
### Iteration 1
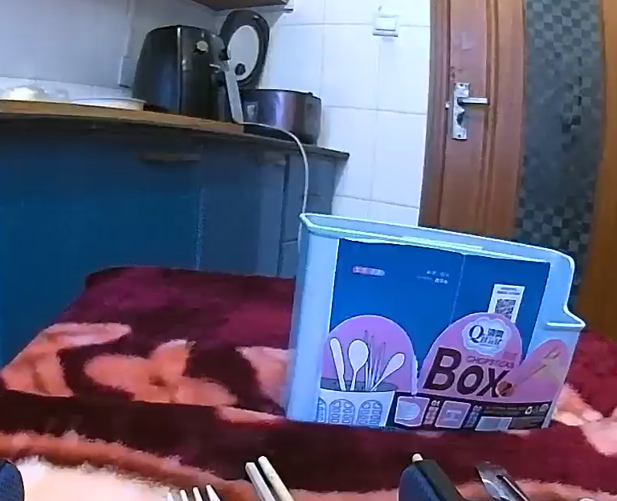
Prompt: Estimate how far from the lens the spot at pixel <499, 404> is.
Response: approximately 27.9 cm

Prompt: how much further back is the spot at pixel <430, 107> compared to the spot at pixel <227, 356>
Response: approximately 114.4 cm

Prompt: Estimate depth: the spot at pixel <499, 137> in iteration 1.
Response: approximately 142.2 cm

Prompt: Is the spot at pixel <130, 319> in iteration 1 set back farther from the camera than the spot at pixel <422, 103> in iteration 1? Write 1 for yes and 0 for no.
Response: 0


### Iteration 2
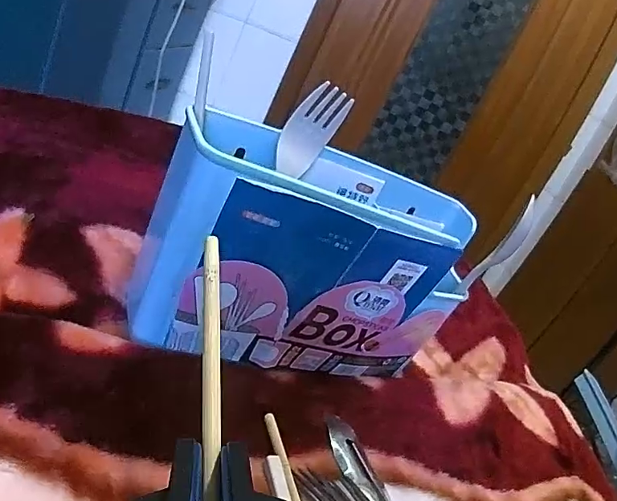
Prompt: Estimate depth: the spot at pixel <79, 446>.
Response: approximately 17.4 cm

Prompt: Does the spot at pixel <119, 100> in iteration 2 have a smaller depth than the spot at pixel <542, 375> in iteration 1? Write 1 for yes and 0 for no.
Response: 0

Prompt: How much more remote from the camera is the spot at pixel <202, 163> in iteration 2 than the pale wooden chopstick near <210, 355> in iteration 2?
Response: approximately 6.7 cm

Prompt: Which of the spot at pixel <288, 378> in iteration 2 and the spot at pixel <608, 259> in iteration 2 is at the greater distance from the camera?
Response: the spot at pixel <608, 259> in iteration 2

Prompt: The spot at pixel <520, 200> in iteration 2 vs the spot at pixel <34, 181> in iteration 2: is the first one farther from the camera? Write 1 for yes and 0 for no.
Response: 1

